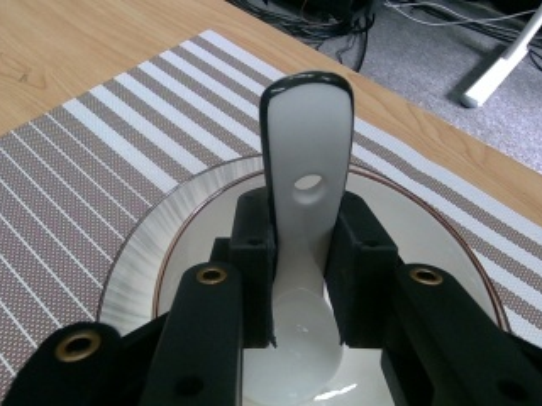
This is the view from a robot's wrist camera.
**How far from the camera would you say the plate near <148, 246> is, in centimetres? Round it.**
18 centimetres

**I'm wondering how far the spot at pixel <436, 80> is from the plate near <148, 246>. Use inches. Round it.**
57 inches

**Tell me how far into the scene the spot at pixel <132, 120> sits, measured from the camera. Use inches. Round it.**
10 inches

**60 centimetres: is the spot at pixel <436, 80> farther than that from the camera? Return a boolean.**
true

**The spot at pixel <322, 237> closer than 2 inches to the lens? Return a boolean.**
false

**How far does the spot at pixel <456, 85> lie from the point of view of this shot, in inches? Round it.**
54 inches

